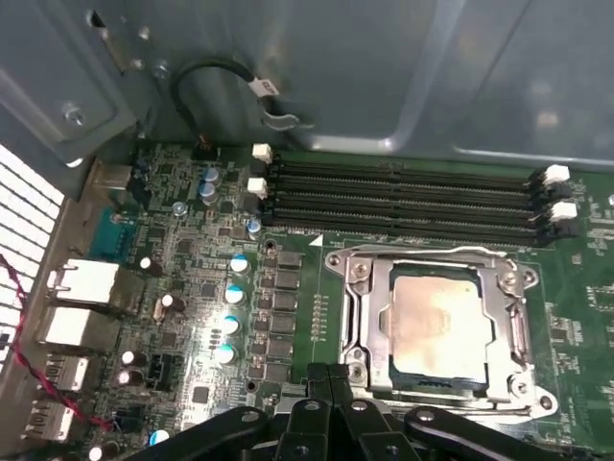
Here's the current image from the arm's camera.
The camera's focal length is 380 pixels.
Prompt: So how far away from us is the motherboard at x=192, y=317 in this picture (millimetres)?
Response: The motherboard at x=192, y=317 sits about 176 millimetres away.

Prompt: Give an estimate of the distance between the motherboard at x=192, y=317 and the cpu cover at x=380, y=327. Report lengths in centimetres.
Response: Straight line: 8.6 centimetres.

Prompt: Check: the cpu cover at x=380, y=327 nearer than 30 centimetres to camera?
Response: Yes.

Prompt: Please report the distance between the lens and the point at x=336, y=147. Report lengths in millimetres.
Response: Maybe 210 millimetres.

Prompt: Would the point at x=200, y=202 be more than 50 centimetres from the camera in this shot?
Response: No.

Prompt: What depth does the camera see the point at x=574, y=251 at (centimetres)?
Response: The depth is 18.7 centimetres.

